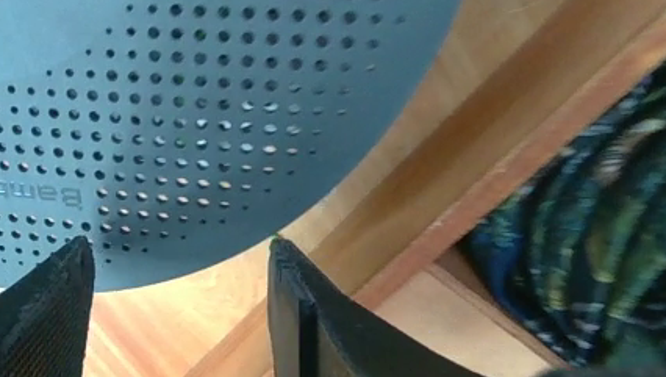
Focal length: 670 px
<question>I'd like the distance from the camera to the spot at (x=460, y=343). (in cm)</question>
<answer>17.8</answer>
<question>Of the spot at (x=610, y=247) and the spot at (x=218, y=323), which lies nearer to the camera?</question>
<answer>spot at (x=610, y=247)</answer>
<question>what is distance of the spot at (x=14, y=185) to the camera
(in cm)</question>
<answer>14.3</answer>
